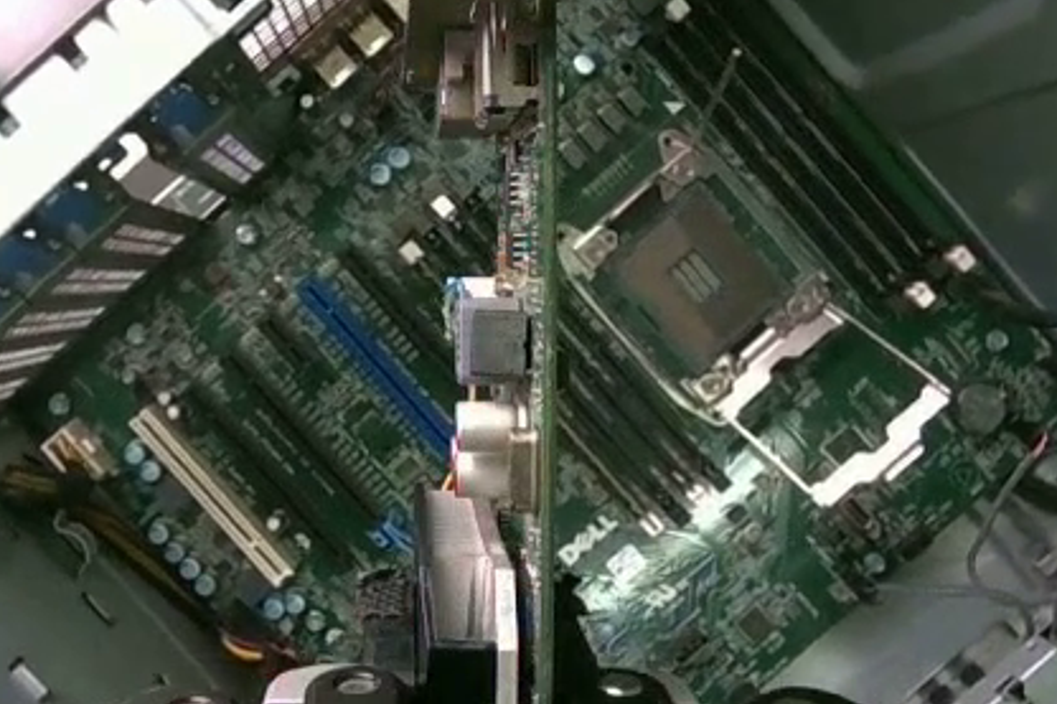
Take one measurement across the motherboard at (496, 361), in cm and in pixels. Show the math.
Physical size ≈ 32.1 cm
Endpoints: (198, 601), (836, 89)
Size in the image = √((836 − 198)² + (601 − 89)²) = 818 px
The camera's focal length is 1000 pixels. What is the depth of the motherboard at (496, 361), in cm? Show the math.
Depth = focal length × physical size ÷ size in the image = 1000 × 32.1 ÷ 818 = 39.2 cm
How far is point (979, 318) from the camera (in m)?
0.394
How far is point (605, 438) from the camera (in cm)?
39.4
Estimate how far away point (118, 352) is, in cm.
39.5
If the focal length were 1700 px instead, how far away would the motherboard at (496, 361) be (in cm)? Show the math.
Depth = focal length × physical size ÷ size in the image = 1700 × 32.1 ÷ 818 = 66.7 cm
